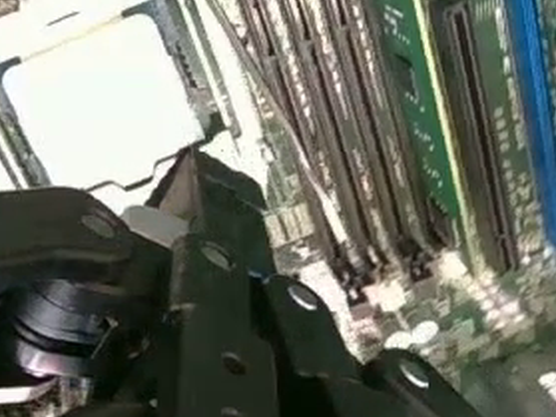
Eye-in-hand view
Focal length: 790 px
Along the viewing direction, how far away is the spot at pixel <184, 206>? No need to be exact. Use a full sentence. The estimated depth of the spot at pixel <184, 206> from the camera is 15 centimetres.
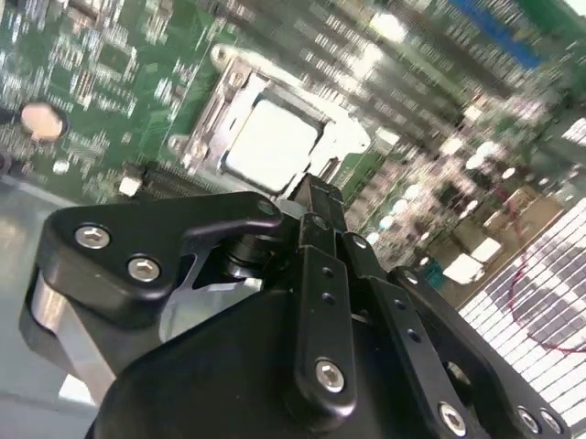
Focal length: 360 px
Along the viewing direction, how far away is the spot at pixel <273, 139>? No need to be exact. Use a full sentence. The estimated depth of the spot at pixel <273, 139> from the camera is 21 centimetres.
